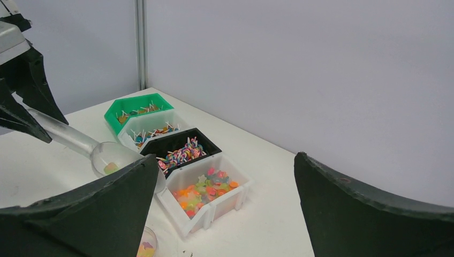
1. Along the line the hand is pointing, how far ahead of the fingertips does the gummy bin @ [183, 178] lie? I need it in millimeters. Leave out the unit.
169
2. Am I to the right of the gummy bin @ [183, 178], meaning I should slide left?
Yes.
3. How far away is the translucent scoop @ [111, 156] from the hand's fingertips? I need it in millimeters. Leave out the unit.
250
